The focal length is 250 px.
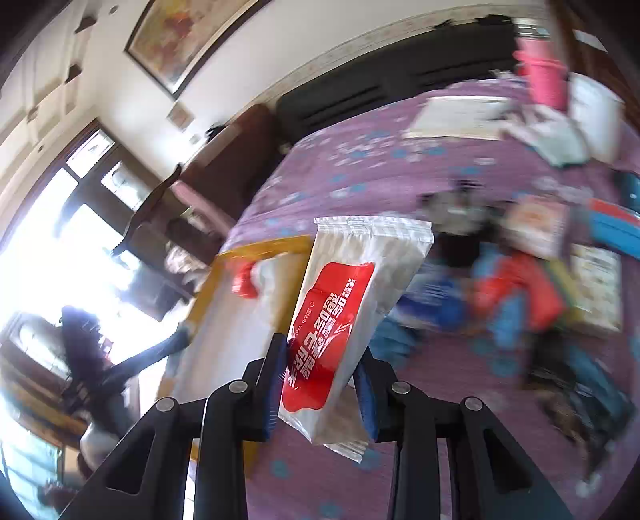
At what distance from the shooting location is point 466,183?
7.58 inches

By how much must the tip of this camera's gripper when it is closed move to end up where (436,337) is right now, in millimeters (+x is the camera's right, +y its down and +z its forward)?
(105, 17, 65)

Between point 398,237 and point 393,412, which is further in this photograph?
point 398,237

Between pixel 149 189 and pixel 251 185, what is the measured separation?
2.256 metres

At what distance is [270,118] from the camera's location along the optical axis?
162.0 cm

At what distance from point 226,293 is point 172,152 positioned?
2.924 m

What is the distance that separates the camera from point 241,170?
146.0cm

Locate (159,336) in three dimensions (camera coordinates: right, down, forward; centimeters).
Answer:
(-195.2, 75.2, 253.6)

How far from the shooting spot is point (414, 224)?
9.1 cm

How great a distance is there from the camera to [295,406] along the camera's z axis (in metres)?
0.108

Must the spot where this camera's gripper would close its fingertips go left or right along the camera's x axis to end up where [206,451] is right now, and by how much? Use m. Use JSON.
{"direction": "left", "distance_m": 0.029}

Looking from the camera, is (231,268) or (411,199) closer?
(411,199)

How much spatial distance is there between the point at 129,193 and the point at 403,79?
330.4cm

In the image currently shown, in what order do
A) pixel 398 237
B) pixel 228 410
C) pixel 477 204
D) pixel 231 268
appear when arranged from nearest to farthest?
1. pixel 228 410
2. pixel 398 237
3. pixel 477 204
4. pixel 231 268

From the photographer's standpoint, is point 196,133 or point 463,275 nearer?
point 463,275

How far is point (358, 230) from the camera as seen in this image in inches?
4.46

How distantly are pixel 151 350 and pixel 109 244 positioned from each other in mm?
3206

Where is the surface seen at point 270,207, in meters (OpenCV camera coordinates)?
(-0.105, -0.156, 0.538)

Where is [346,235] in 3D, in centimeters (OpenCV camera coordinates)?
(1.5, -2.0, 11.8)

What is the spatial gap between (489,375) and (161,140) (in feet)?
10.929

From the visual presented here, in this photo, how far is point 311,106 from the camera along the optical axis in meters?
1.339

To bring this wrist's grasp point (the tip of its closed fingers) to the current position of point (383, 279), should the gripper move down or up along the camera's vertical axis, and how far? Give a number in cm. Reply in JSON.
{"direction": "up", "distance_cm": 3.5}

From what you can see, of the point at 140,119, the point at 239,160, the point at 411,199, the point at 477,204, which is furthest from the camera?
the point at 140,119

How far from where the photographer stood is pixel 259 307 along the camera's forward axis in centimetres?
34.2

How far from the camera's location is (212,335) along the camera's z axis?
385 millimetres

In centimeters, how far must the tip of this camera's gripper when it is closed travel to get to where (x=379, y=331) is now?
7.7

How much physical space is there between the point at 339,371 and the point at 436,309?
115 millimetres
